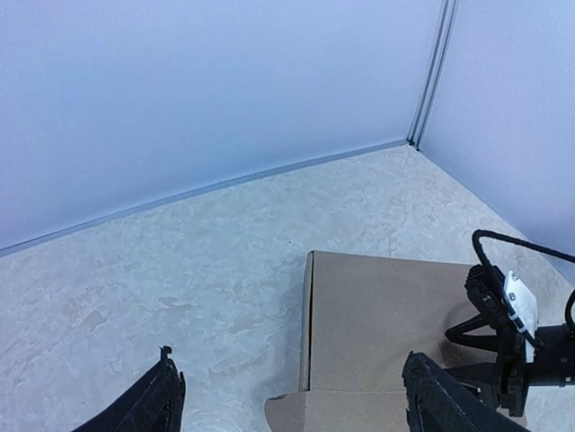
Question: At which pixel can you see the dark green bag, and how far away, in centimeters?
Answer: No dark green bag in view, so I can't say.

